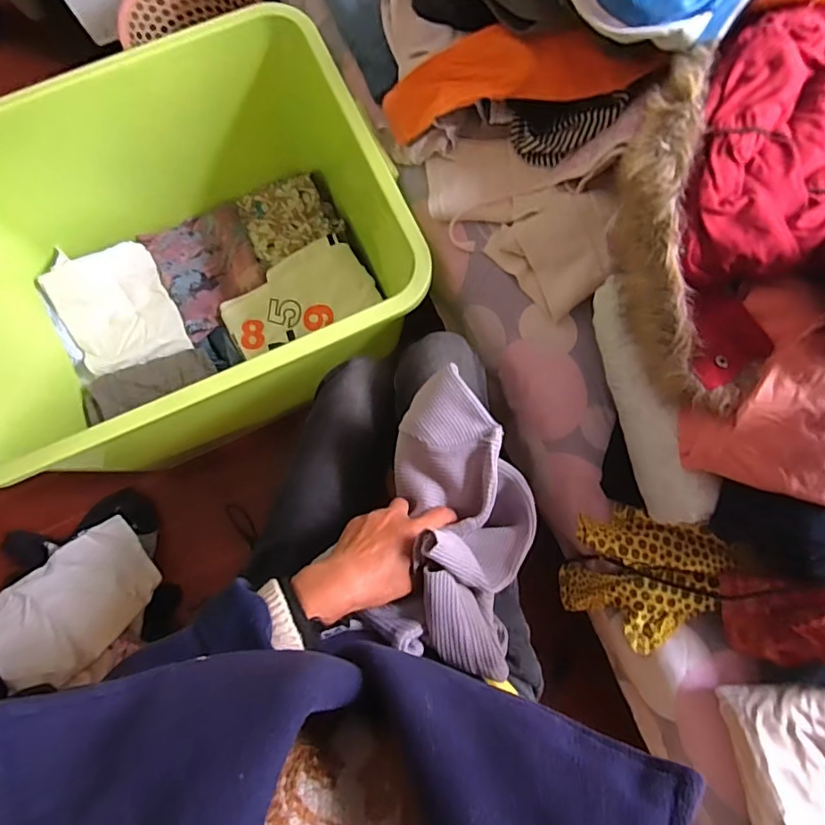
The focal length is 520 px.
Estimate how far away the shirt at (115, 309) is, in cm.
96.3
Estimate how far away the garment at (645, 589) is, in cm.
60.8
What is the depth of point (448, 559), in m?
0.429
